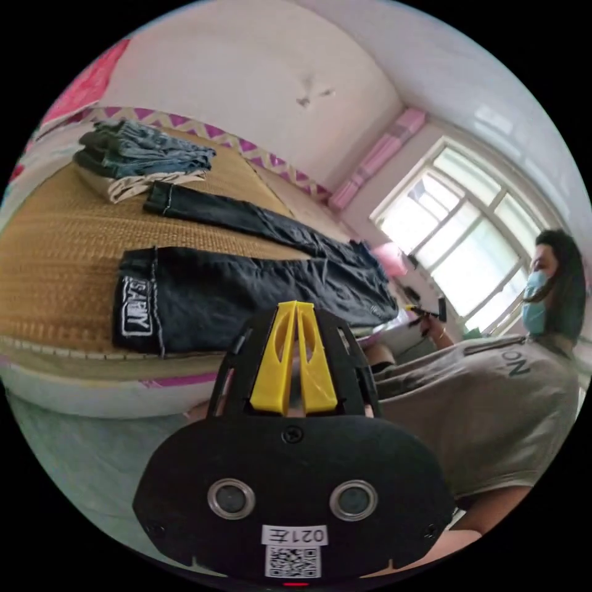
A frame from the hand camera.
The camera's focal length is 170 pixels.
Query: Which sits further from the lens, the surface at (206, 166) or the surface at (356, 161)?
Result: the surface at (356, 161)
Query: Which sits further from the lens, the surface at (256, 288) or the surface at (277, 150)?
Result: the surface at (277, 150)
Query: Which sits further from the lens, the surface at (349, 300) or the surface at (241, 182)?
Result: the surface at (241, 182)
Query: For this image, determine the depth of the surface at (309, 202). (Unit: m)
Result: approximately 2.369 m
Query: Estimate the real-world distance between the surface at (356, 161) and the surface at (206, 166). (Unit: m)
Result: approximately 3.712 m
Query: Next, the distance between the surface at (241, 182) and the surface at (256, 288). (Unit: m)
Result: approximately 1.053 m
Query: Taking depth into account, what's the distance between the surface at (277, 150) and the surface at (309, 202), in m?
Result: approximately 1.289 m
